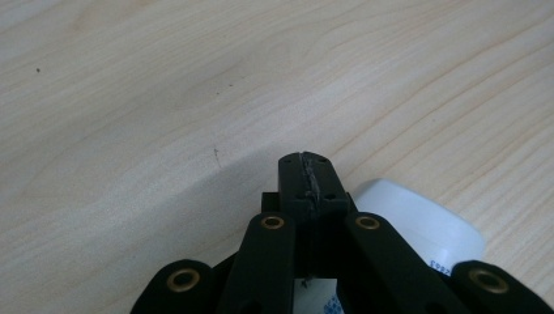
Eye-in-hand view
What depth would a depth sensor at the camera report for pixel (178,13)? approximately 146 millimetres
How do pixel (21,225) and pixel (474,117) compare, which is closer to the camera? pixel (21,225)
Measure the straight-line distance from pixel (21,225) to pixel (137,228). approximately 44 millimetres
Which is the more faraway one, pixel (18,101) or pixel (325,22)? pixel (325,22)
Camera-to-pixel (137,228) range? approximately 114 millimetres
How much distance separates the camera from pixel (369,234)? approximately 67 millimetres
